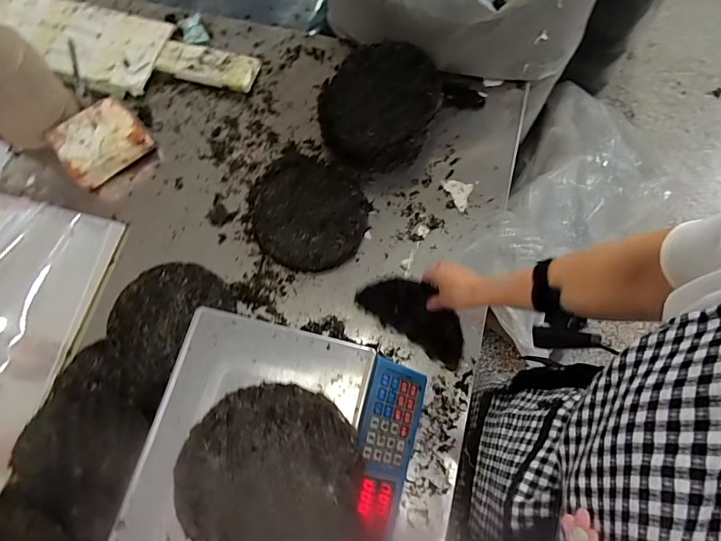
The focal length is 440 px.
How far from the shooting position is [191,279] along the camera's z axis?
2.513 feet

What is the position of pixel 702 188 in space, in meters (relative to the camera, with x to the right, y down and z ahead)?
(1.320, -0.314, 1.710)

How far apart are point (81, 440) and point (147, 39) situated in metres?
0.816

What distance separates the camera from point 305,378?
1.681ft

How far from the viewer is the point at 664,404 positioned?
0.227 meters

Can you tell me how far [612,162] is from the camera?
1.200m

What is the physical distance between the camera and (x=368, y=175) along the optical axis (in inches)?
33.16

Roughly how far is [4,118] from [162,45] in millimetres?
332

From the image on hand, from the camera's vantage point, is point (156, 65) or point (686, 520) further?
point (156, 65)

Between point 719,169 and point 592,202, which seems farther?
point 719,169

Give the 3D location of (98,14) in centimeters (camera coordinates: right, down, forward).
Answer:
(-57.6, -55.9, 100.7)

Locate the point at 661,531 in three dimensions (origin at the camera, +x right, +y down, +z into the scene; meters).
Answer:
(0.141, 0.122, 0.199)

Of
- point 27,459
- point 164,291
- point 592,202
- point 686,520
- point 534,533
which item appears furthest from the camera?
point 592,202

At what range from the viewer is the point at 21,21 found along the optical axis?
103.6cm

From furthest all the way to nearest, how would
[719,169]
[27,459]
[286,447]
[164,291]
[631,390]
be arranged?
[719,169]
[164,291]
[27,459]
[286,447]
[631,390]

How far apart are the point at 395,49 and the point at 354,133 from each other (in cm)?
19.6

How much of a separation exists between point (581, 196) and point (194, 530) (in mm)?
1142

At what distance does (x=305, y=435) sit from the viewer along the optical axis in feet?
1.562

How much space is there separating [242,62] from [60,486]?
31.99 inches

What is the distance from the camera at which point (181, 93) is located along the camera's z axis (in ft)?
3.123

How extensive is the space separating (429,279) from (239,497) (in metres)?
0.414

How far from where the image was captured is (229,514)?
0.450 metres

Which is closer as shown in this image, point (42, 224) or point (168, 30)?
point (42, 224)
